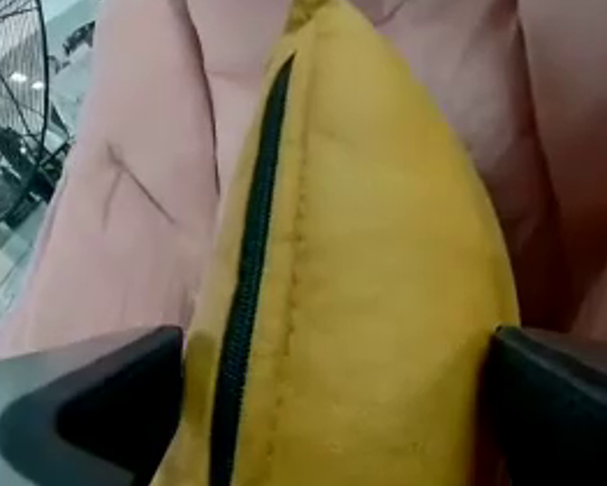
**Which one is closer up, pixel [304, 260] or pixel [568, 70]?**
Pixel [304, 260]

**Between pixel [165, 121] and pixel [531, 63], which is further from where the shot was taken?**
Pixel [165, 121]

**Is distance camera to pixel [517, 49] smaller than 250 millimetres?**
Yes

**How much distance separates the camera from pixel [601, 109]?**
109 millimetres

